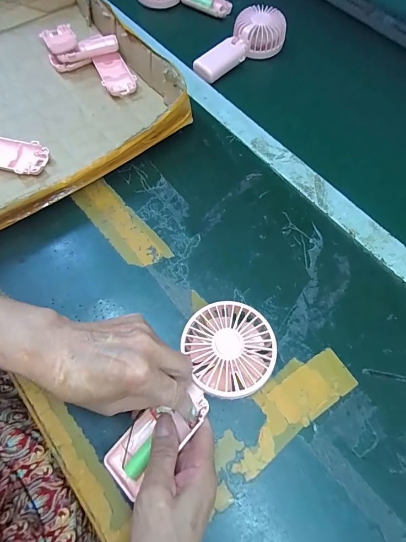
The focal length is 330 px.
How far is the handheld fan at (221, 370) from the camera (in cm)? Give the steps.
Opposite edges: (103, 464), (265, 318)
Actual size ≈ 19.7 cm
Size in the image = √((265 - 103)² + (464 - 318)²) = 218 px
Distance from the camera = focal length × actual size / size in the image = 330 × 19.7 / 218 = 29.8 cm
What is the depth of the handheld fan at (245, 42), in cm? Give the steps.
Opposite edges: (279, 10), (209, 83)
Actual size ≈ 16.7 cm
Size in the image = √((279 - 209)² + (83 - 10)²) = 101 px
Distance from the camera = focal length × actual size / size in the image = 330 × 16.7 / 101 = 54.6 cm
